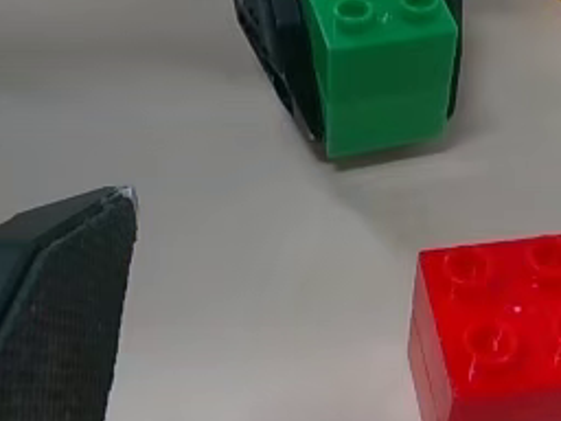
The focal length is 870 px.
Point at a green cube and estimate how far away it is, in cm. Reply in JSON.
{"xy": [380, 20], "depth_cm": 19.4}
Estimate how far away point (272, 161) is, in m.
0.224
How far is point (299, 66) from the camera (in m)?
0.215
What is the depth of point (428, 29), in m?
0.193
